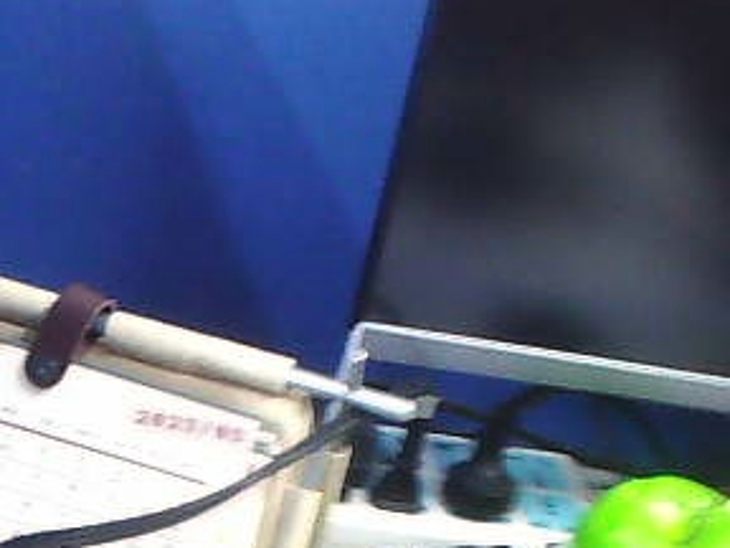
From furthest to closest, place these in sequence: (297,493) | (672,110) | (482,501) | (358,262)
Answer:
(358,262), (482,501), (672,110), (297,493)

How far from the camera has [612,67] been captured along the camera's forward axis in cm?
44.6

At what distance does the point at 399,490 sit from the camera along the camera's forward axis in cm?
56.9

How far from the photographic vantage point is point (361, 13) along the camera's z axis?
0.581m

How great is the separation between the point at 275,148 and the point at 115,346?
0.672 ft

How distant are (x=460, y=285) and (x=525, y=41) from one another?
0.105 m

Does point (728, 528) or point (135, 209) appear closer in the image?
point (728, 528)

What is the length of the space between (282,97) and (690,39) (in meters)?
0.227

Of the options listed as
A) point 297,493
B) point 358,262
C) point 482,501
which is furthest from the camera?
point 358,262

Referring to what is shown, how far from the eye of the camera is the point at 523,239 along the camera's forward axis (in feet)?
1.553

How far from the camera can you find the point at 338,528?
548 mm

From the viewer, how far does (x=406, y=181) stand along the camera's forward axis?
45.8 centimetres

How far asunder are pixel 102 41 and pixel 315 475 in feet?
0.851

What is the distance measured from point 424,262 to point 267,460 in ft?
0.356

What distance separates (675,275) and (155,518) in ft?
0.792

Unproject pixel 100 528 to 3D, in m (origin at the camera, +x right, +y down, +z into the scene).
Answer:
(-0.085, 0.082, 0.378)

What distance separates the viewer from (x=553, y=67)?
0.444m

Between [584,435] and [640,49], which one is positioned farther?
[584,435]

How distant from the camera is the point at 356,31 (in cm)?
58.4

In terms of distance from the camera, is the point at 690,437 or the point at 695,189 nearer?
the point at 695,189

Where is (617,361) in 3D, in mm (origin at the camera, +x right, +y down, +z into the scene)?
(111, 39, 502)

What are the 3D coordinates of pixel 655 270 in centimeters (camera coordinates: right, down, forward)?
(12.4, -0.2, 48.6)

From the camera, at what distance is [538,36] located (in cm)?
43.8
